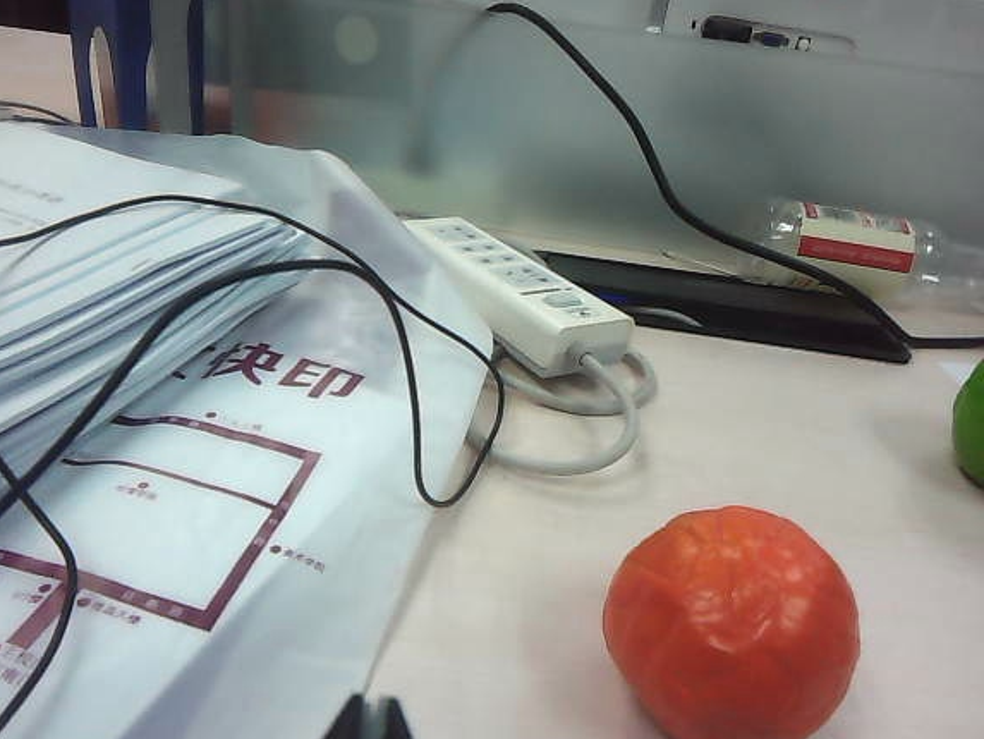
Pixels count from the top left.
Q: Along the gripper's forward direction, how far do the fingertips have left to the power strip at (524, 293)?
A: 0.367 m more.
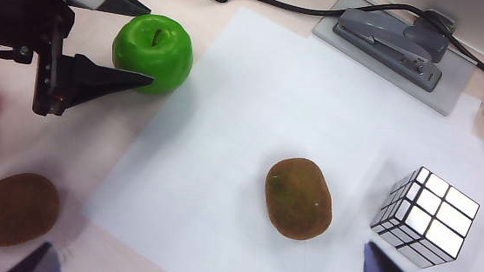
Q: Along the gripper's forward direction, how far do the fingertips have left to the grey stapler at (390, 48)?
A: 0.370 m more.
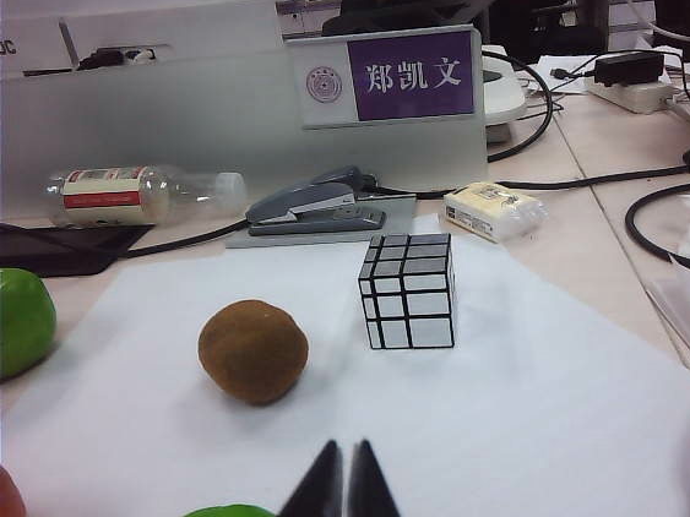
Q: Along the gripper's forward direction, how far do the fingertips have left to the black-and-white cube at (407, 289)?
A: 0.220 m more.
